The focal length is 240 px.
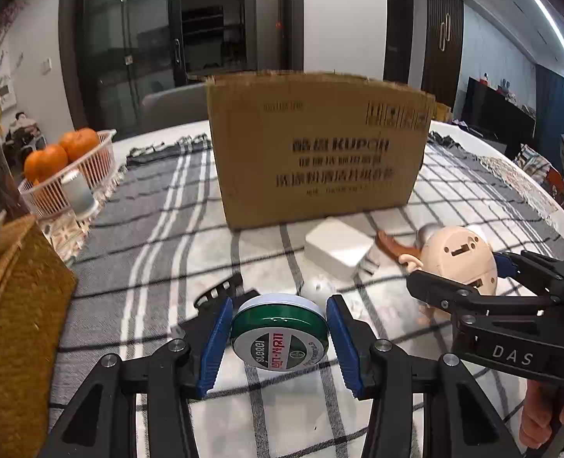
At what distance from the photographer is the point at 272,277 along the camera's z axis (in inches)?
8.26

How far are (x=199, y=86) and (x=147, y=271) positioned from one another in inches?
24.39

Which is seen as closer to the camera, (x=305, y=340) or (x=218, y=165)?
(x=305, y=340)

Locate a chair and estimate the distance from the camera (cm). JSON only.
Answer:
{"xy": [173, 108], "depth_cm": 59.5}

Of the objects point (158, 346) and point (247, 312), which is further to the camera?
point (158, 346)

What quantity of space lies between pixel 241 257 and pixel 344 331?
0.510 feet

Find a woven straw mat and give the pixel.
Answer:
(14, 326)

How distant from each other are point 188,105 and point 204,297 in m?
0.637

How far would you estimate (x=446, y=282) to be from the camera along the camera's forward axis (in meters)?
0.112

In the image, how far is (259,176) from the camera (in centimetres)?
21.4

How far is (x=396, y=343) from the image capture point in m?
0.157

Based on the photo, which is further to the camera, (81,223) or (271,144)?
(81,223)

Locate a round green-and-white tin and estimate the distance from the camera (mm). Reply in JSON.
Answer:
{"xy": [280, 335], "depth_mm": 99}

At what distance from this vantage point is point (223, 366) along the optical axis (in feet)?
0.483

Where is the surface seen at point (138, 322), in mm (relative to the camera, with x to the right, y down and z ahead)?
(-125, 80, 169)

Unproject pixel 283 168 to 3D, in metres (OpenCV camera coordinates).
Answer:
(0.001, -0.055, 0.214)

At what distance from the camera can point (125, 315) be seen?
173 mm

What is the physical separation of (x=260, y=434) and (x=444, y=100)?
11.344 feet

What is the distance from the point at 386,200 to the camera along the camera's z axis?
272mm

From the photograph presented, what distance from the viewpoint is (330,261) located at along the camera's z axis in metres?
0.204
